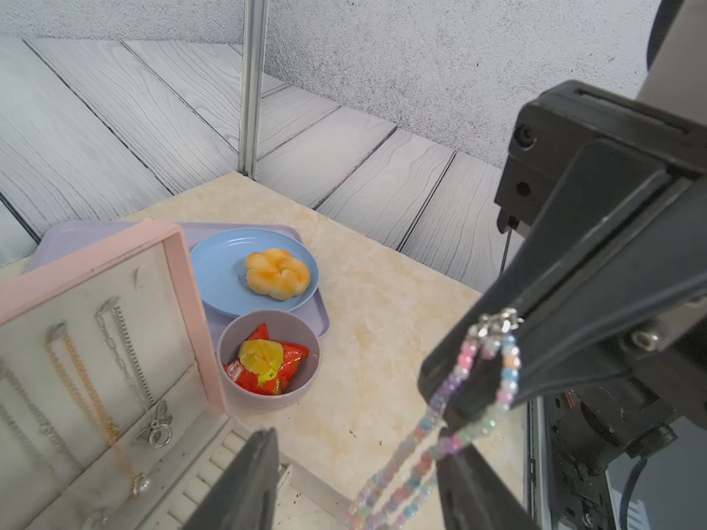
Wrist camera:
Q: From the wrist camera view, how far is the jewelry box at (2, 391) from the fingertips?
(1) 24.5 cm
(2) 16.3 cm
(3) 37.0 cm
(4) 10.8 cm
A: 2
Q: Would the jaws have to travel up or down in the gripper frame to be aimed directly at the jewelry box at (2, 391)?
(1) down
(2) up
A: 1
